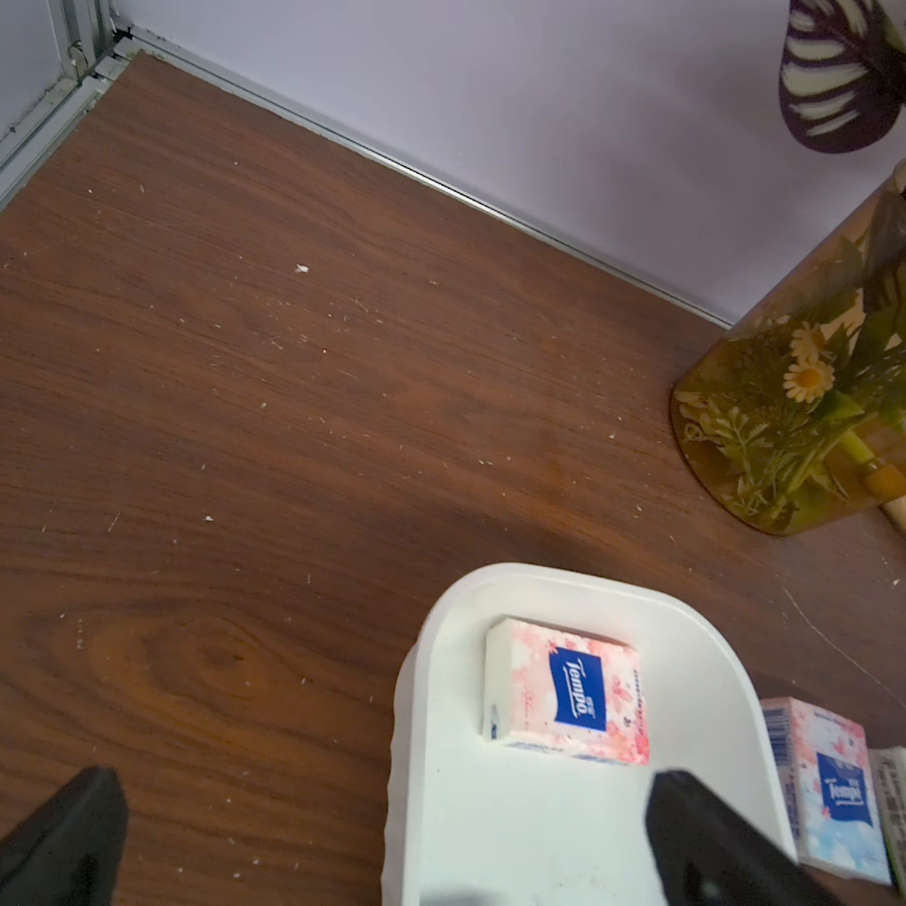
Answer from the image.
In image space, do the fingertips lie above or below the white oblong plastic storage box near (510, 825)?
The fingertips appear above the white oblong plastic storage box near (510, 825) in the picture.

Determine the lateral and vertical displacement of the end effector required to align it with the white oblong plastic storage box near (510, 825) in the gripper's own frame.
You'd move 5.2 centimeters to the right and 14.5 centimeters down.

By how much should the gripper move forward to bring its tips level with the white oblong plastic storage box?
Close to 8.2 centimeters.

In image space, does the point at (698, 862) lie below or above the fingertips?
In the picture, the point at (698, 862) is below the fingertips.

